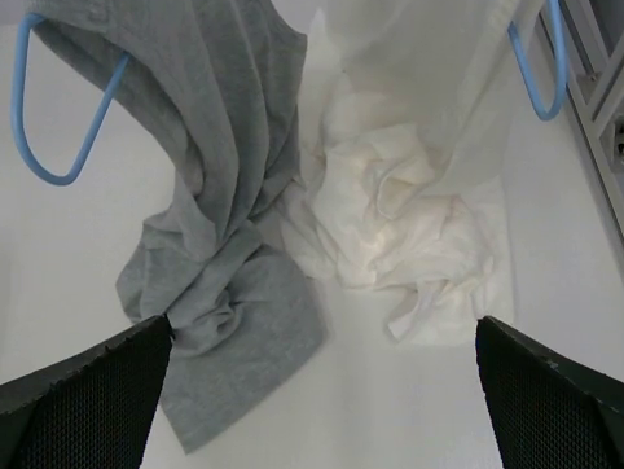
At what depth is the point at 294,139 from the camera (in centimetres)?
52.6

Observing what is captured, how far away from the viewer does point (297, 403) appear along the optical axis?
0.451m

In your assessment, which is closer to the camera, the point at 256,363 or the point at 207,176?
the point at 207,176

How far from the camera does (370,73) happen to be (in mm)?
509

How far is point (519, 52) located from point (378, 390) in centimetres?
31.2

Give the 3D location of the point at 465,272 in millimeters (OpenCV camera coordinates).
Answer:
(137, 34, 446)

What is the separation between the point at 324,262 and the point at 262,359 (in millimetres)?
111

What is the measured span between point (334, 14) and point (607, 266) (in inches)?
15.54

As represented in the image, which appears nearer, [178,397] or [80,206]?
[178,397]

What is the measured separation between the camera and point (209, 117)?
1.139ft

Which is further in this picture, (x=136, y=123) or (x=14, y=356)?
(x=136, y=123)

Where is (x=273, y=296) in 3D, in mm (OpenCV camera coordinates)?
(-36, 59, 486)

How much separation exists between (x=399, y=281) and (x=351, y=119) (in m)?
0.176

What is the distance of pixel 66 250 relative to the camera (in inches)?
22.31

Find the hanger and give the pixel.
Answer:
[56,179]

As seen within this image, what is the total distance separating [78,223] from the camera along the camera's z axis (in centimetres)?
58.1

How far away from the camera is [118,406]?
115 mm

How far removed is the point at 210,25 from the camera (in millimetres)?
343
